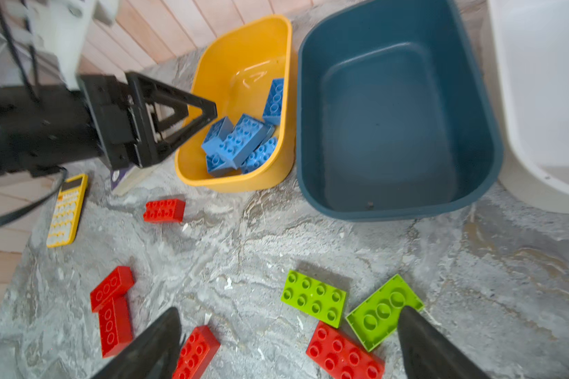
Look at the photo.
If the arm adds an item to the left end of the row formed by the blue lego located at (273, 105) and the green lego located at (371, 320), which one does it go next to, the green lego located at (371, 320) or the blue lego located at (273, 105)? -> the blue lego
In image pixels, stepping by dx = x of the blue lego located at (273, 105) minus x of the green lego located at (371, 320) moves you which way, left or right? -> left
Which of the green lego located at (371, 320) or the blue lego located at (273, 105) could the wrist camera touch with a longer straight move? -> the blue lego
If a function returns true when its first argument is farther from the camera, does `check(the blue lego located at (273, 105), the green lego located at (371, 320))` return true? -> yes
